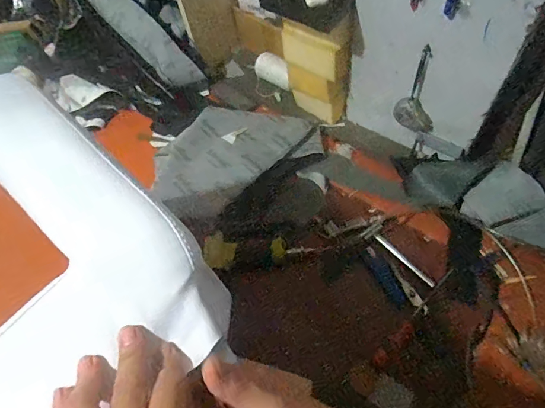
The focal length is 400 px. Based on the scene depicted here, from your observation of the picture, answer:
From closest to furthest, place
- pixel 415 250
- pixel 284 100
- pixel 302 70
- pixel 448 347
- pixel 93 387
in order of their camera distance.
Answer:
pixel 93 387, pixel 448 347, pixel 415 250, pixel 302 70, pixel 284 100

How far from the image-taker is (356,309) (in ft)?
2.579

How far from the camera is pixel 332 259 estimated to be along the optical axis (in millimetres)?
834

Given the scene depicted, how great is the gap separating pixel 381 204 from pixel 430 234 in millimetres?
125

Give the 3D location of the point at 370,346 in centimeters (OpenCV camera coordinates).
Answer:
(18.9, 27.1, 75.3)

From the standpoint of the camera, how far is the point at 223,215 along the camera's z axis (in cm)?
90.4

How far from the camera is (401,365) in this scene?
0.734 m

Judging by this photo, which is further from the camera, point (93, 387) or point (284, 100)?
point (284, 100)

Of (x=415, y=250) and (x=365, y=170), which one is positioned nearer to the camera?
(x=415, y=250)

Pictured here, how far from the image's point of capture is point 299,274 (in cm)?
82.3

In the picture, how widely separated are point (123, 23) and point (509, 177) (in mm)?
1029

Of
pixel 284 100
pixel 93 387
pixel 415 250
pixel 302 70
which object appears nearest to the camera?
pixel 93 387

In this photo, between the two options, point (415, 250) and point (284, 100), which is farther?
point (284, 100)

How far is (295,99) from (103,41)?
0.543 meters

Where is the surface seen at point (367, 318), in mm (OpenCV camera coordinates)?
(187, 225, 775)

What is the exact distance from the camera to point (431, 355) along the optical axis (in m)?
0.732

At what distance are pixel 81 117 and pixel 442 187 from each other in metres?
0.944

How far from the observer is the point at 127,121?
1102mm

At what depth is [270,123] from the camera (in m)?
1.003

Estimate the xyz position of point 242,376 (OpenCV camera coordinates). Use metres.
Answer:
(-0.021, 0.128, 0.303)

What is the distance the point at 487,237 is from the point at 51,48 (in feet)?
4.211

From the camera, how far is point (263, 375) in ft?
1.018

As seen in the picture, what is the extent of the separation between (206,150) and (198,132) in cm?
5.8
